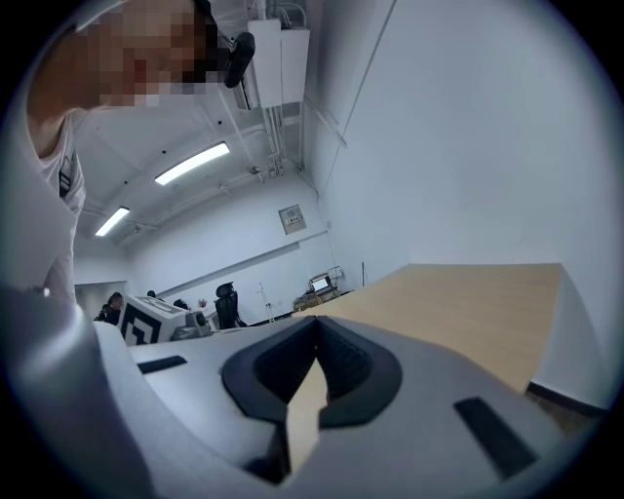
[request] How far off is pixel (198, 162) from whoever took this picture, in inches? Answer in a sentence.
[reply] In this image, the depth of pixel (198, 162) is roughly 60.6 in.
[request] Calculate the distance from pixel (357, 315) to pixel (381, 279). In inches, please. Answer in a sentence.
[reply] The Euclidean distance from pixel (357, 315) to pixel (381, 279) measures 19.0 in.
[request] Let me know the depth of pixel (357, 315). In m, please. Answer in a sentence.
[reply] Along the camera's viewing axis, pixel (357, 315) is 0.658 m out.
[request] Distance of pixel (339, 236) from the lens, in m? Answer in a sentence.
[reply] From the viewpoint of this photo, pixel (339, 236) is 2.648 m away.
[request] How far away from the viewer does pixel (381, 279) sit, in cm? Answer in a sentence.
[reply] In this image, the depth of pixel (381, 279) is roughly 102.9 cm.
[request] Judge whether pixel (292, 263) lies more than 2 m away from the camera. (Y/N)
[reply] Y.
